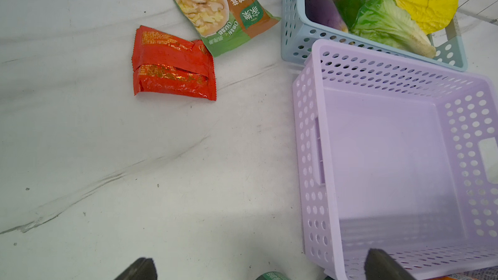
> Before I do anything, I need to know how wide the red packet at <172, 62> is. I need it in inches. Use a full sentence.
In reality, the red packet at <172, 62> is 2.7 in wide.
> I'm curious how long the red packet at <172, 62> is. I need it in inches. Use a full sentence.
A ruler laid along the red packet at <172, 62> would read about 3.8 in.
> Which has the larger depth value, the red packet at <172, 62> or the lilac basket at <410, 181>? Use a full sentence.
When the red packet at <172, 62> and the lilac basket at <410, 181> are compared by camera distance, the farther is the lilac basket.
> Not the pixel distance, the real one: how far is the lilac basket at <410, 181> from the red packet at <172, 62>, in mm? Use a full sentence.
As the crow flies, the lilac basket at <410, 181> to the red packet at <172, 62> is 404 mm.
